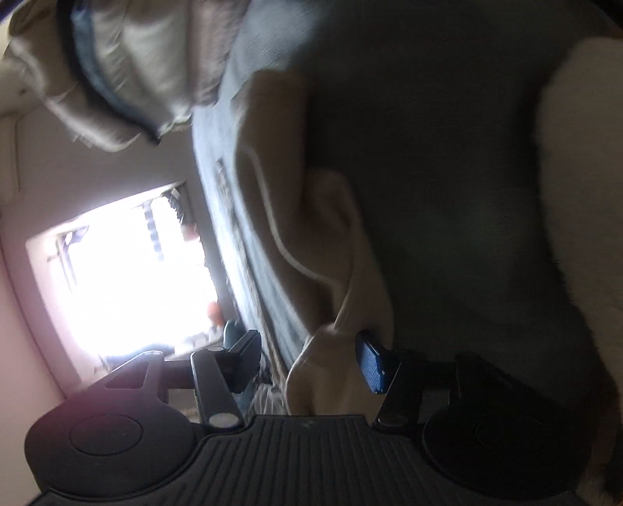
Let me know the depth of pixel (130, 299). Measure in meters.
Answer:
2.369
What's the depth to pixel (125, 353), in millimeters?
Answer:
2199
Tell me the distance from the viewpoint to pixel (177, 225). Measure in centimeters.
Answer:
249.7
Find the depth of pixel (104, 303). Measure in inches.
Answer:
89.3
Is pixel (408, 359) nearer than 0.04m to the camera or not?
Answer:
no
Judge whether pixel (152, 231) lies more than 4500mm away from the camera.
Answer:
no
